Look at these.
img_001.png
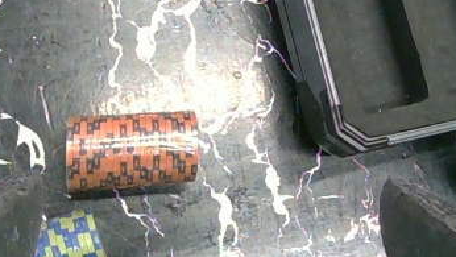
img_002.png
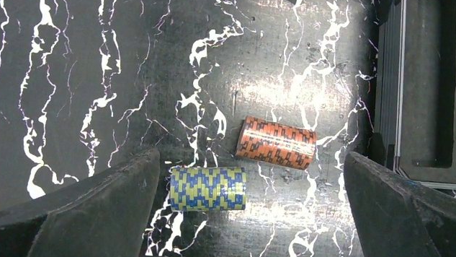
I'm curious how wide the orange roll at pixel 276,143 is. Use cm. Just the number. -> 3.7
